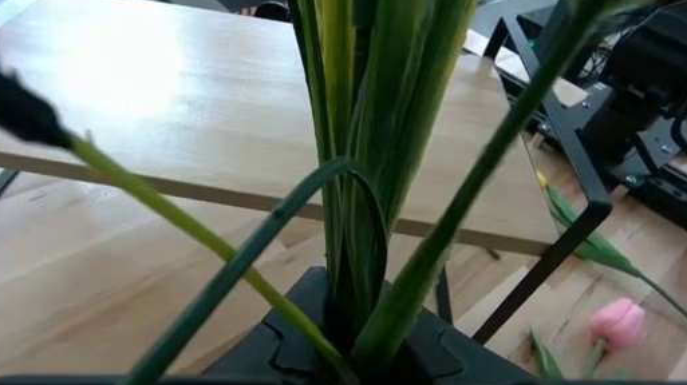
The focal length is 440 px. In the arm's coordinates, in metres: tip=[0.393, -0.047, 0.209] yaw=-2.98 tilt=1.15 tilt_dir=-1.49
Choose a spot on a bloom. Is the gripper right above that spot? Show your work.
Bloom: pixel (618, 320)
Where the gripper would land: (346, 291)
Offset right in the picture ≈ 0.268 m
Offset up in the picture ≈ 0.120 m (measured in the arm's xy plane; from this camera angle, the point appears below the landing spot)
Picture right, in the arm's axes = (cos(yaw), sin(yaw)) = (cos(-2.98), sin(-2.98)) = (-0.987, -0.161)
Picture up, in the arm's axes = (-sin(yaw), cos(yaw)) = (0.161, -0.987)
Move = offset right × picture right + offset up × picture up = 0.268 × (-0.987, -0.161) + 0.120 × (0.161, -0.987) = (-0.245, -0.162) m
New position = tip + move = (0.393, -0.047) + (-0.245, -0.162) = (0.148, -0.209) m
Distance to move = √((-0.245)² + (-0.162)²) = 0.294 m
Lined up (within 0.02 m)? 0.294 ≥ 0.02, so no
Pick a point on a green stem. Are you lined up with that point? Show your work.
Green stem: pixel (600, 348)
Where the gripper would land: (346, 291)
Offset right in the picture ≈ 0.259 m
Offset up in the picture ≈ 0.107 m (measured in the arm's xy plane; from this camera angle, the point appears below the landing spot)
Picture right, in the arm's axes = (cos(yaw), sin(yaw)) = (cos(-2.98), sin(-2.98)) = (-0.987, -0.161)
Picture up, in the arm's axes = (-sin(yaw), cos(yaw)) = (0.161, -0.987)
Move = offset right × picture right + offset up × picture up = 0.259 × (-0.987, -0.161) + 0.107 × (0.161, -0.987) = (-0.238, -0.147) m
New position = tip + move = (0.393, -0.047) + (-0.238, -0.147) = (0.155, -0.194) m
Distance to move = √((-0.238)² + (-0.147)²) = 0.280 m
Lined up (within 0.02 m)? 0.280 ≥ 0.02, so no
